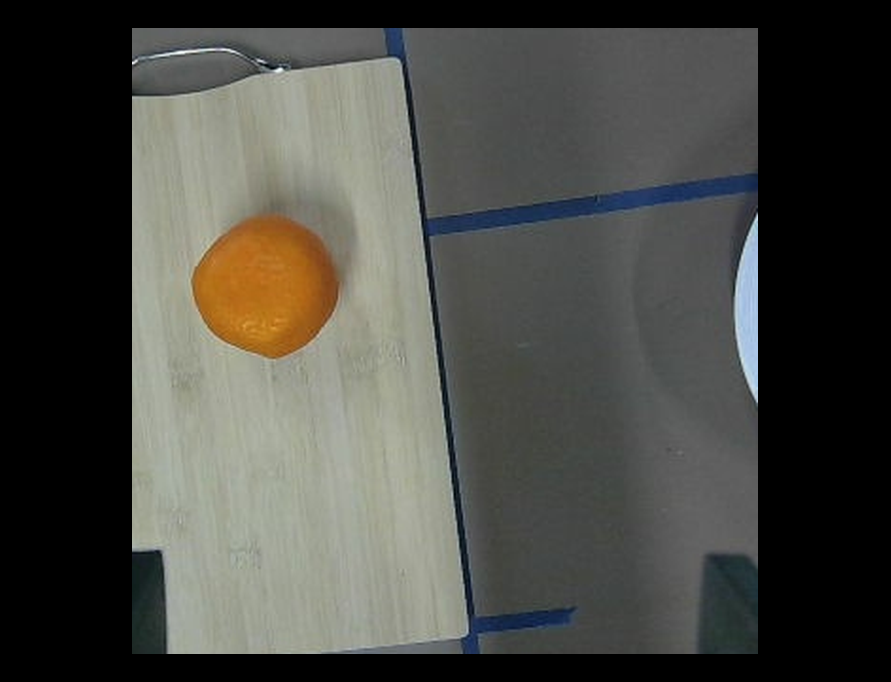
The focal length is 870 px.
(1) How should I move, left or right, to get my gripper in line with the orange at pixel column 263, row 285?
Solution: left
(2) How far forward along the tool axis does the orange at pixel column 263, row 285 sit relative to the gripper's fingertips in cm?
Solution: 27.3
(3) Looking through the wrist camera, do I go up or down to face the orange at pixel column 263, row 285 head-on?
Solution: up
